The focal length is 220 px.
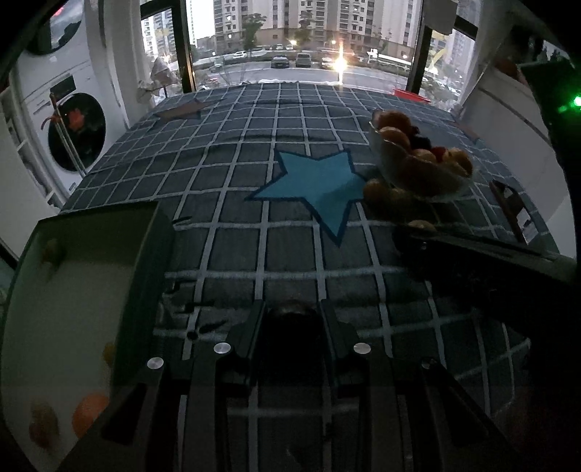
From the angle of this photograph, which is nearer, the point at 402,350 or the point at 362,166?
the point at 402,350

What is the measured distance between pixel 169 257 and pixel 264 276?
2.89 inches

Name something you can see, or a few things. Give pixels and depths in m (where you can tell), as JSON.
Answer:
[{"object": "white tray", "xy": [73, 290]}, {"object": "table", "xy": [236, 181], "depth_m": 0.198}, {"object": "dark round fruit", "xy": [292, 312], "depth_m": 0.108}]

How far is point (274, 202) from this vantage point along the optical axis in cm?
18.1

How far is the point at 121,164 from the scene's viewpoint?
233 millimetres

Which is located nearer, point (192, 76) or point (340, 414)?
point (340, 414)

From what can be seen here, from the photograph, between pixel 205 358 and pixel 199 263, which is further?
pixel 199 263

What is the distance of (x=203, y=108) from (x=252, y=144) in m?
0.21

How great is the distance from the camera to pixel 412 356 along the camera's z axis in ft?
0.36

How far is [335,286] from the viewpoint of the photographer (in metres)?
0.14

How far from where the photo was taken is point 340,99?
353 millimetres

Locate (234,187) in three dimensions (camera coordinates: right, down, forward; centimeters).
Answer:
(-5.4, -5.4, 19.2)

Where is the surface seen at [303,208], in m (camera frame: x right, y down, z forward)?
(0.008, -0.031, 0.177)

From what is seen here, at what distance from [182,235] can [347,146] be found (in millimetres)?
202

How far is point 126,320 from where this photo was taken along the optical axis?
0.09 m

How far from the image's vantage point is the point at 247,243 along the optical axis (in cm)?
15.7

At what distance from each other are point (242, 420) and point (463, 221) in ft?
0.81

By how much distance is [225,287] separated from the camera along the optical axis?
13.6 cm
